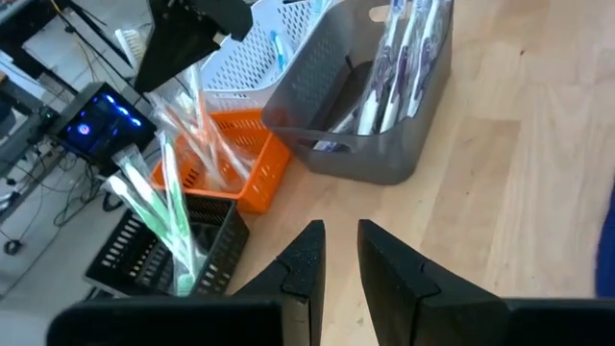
gripper approach distance the orange bin at (244, 130) - 0.28m.
gripper approach distance the black basket at (131, 267) - 0.19m.
gripper approach distance the grey bin at (317, 94) - 0.28m.
